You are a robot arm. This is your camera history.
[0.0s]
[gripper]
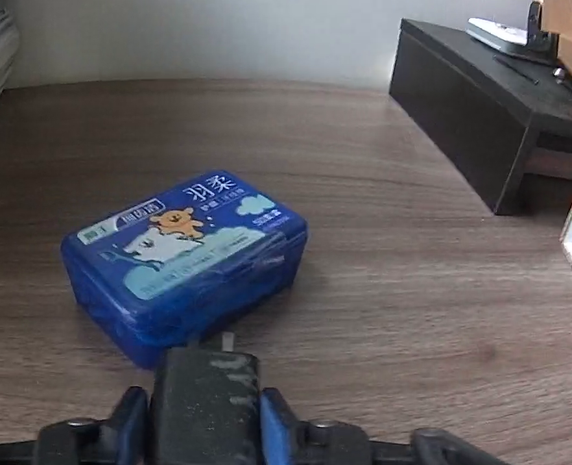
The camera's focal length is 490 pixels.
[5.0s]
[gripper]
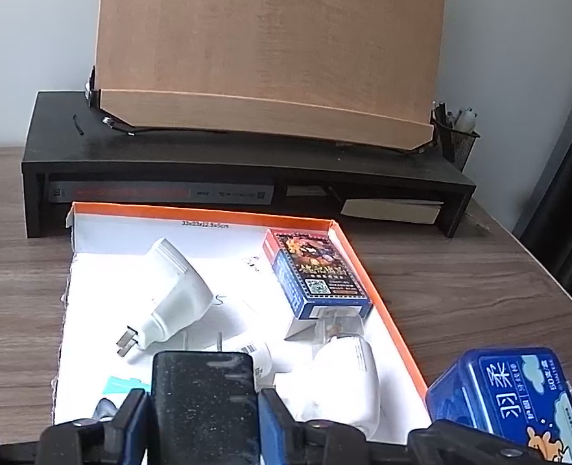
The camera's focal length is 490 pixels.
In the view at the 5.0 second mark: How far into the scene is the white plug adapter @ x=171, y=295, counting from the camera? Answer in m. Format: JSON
{"answer_m": 0.311}
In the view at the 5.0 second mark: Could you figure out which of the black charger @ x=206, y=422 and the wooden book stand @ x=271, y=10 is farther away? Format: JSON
{"answer": "wooden book stand"}
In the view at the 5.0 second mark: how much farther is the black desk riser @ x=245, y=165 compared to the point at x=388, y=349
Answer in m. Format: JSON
{"answer_m": 0.104}
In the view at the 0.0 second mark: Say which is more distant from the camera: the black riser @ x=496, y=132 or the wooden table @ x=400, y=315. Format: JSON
{"answer": "black riser"}
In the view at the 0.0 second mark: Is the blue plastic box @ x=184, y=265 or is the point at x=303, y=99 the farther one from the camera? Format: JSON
{"answer": "point at x=303, y=99"}
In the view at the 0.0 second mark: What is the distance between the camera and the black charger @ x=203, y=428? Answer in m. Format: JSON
{"answer_m": 0.130}
